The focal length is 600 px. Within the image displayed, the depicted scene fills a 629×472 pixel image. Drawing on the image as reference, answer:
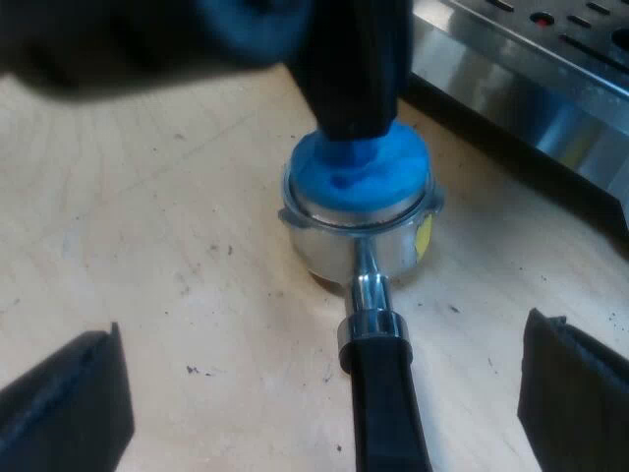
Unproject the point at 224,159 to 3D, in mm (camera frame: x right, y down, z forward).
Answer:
(-48, -42, 291)

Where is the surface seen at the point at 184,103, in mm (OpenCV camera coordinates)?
(-73, -75, 316)

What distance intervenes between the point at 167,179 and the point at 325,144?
0.11 meters

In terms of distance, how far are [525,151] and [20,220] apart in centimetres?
22.7

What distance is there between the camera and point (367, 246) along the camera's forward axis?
216 mm

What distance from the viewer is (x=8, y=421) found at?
0.08 meters

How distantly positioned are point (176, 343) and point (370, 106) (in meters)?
0.12

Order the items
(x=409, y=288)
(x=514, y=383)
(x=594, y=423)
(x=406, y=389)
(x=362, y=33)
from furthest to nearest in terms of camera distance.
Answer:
(x=409, y=288) → (x=514, y=383) → (x=406, y=389) → (x=362, y=33) → (x=594, y=423)

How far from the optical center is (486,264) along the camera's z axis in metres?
0.25

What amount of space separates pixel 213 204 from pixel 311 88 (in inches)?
4.18

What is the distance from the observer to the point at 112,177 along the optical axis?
28.3 cm

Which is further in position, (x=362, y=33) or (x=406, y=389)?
(x=406, y=389)

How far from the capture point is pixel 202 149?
295 millimetres

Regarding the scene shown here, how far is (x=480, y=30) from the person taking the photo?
0.27m

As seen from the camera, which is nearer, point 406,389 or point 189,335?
point 406,389

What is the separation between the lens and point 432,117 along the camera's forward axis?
309 millimetres

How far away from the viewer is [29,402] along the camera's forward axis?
0.08 m

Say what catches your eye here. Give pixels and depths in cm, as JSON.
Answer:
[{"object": "holder", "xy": [335, 246], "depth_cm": 21.9}, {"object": "tamper", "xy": [364, 181], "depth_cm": 20.6}, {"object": "table", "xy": [177, 246], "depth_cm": 25.9}]
